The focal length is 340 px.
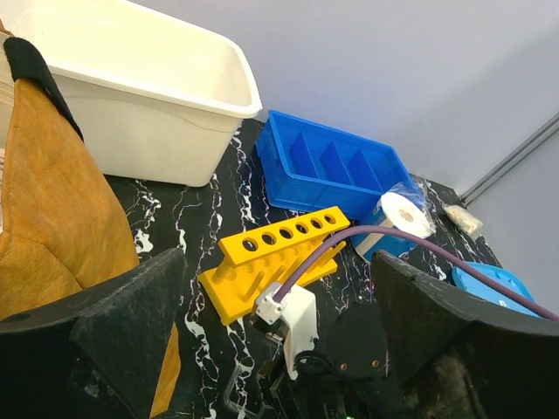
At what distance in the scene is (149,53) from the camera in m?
0.56

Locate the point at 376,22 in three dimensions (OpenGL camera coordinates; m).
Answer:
(0.193, 0.382, -0.676)

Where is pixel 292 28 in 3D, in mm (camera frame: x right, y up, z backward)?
(23, 365, -668)

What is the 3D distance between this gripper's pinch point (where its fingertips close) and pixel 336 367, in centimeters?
12.5

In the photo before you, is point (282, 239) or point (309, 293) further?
point (282, 239)

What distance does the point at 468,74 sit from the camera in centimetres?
78.3

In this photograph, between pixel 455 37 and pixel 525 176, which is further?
pixel 525 176

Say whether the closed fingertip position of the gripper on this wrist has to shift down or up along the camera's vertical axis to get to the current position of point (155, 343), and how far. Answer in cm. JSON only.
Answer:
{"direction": "down", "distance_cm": 2.6}

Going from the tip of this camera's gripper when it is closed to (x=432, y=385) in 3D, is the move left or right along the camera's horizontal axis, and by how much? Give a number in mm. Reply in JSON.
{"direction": "right", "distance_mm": 43}

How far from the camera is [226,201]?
593 mm

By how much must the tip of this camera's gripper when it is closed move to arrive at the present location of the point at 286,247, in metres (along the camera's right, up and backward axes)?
(0.009, -0.027, -0.311)

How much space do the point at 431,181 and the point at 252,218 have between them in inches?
26.60

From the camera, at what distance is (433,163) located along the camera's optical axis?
985 millimetres

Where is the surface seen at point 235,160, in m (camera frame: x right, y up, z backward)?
(-0.090, 0.105, -0.678)

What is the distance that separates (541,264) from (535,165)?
274 millimetres

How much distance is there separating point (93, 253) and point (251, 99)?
0.35m

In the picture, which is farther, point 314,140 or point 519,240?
point 519,240

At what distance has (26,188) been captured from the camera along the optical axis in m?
0.17

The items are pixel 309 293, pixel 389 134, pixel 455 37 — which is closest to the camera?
pixel 309 293

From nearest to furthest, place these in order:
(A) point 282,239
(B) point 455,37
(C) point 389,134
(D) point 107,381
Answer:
(D) point 107,381 < (A) point 282,239 < (B) point 455,37 < (C) point 389,134

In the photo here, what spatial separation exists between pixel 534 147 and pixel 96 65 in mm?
1076

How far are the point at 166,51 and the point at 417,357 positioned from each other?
61.0 cm

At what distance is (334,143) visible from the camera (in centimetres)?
78.3

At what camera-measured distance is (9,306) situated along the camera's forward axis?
0.495 feet

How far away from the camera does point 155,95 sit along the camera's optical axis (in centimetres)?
40.9

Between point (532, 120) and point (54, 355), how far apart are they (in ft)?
3.73

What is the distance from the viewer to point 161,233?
1.614 ft
